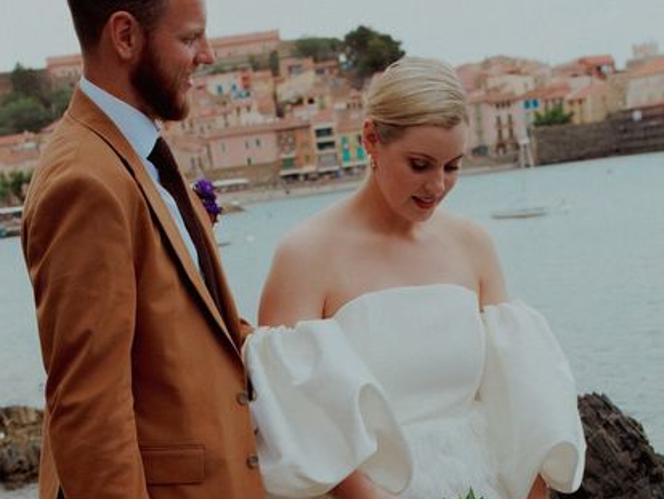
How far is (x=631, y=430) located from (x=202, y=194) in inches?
116

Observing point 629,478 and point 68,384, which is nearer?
point 68,384

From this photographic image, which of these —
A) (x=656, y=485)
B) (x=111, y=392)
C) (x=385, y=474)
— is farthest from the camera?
(x=656, y=485)

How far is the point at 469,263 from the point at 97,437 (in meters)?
0.78

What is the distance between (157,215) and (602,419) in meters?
3.38

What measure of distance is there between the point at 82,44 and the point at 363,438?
0.74 metres

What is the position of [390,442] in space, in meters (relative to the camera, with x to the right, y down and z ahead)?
(0.09, 0.31, 1.97)

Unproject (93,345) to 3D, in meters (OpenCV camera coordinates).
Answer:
(-0.32, 0.13, 1.66)

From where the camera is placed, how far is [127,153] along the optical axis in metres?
1.79

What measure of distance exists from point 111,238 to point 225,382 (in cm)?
29

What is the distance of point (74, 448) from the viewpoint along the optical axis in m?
1.68

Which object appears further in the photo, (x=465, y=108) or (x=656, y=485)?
(x=656, y=485)

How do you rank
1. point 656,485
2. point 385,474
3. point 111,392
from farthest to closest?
point 656,485, point 385,474, point 111,392

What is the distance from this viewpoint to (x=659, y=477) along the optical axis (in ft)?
15.1

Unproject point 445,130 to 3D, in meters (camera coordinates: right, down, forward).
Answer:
(0.18, -0.19, 1.96)

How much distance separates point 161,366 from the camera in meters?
1.75

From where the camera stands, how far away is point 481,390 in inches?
83.4

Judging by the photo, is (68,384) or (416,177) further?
(416,177)

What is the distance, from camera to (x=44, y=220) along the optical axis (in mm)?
1696

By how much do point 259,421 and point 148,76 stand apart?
1.85 feet

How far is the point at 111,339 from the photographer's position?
5.46 ft

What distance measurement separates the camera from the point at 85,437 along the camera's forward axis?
167 centimetres

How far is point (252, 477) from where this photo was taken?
6.07 ft
